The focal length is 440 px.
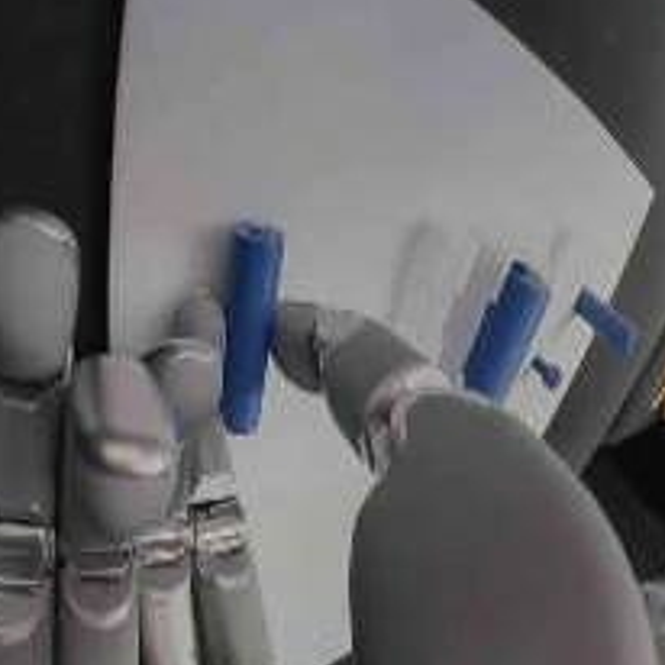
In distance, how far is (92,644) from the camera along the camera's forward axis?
7.0cm

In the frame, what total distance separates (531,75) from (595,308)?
5.75 inches

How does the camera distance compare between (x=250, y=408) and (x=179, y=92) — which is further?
(x=250, y=408)

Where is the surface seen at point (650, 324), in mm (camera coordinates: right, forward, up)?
(439, 524, 27)

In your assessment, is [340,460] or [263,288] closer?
[263,288]

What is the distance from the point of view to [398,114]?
0.137m

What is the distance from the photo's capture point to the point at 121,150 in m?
0.093

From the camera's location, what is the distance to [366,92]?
0.127m

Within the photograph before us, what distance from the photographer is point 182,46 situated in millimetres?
92

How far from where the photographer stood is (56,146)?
8.7cm

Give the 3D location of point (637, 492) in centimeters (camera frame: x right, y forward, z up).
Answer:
(199.7, 237.2, -72.1)

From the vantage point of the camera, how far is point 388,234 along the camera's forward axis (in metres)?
0.155

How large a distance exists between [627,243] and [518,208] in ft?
0.639

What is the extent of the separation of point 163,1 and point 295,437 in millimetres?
129

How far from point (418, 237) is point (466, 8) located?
2.70 inches

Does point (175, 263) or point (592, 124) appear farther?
point (592, 124)

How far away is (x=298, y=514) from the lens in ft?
0.639

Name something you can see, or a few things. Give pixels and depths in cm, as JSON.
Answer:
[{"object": "cylinder", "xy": [505, 327], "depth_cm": 18.1}, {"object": "peg", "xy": [250, 321], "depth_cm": 12.3}, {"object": "board", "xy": [324, 56], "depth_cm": 11.5}]
